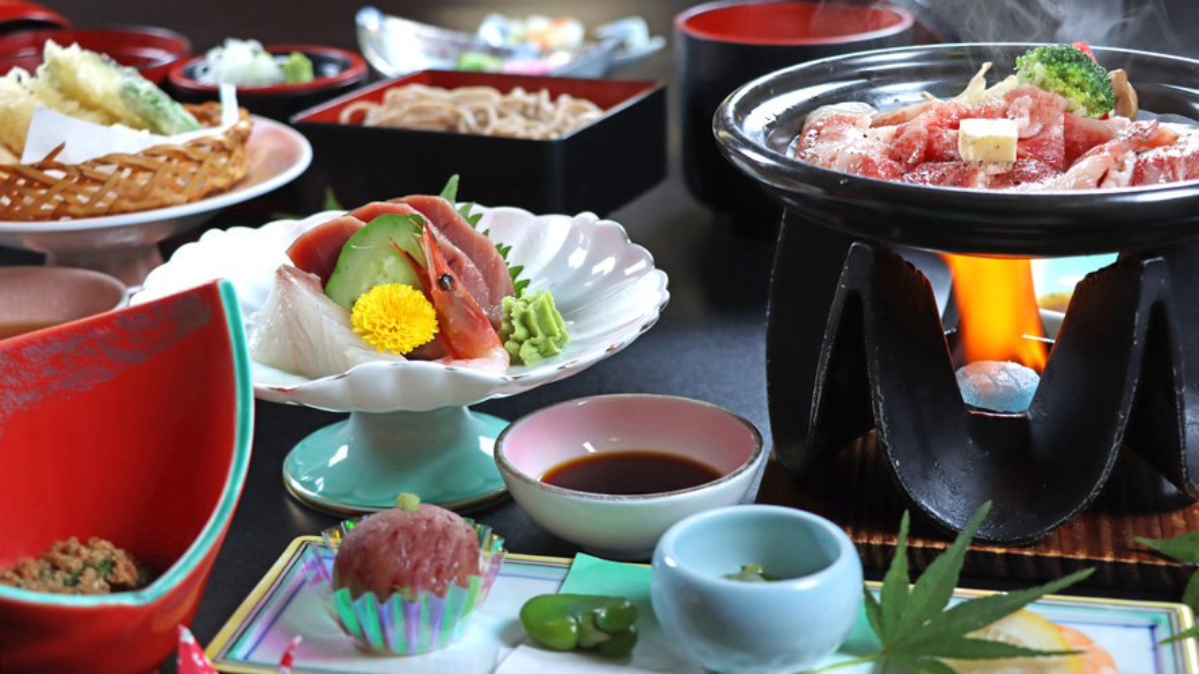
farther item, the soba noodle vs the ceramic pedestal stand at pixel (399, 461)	the soba noodle
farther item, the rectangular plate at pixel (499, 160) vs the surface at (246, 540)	the rectangular plate at pixel (499, 160)
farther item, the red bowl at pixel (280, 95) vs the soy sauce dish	the red bowl
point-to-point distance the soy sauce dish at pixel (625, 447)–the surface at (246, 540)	13 centimetres
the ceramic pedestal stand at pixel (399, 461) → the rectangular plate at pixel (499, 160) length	21 centimetres
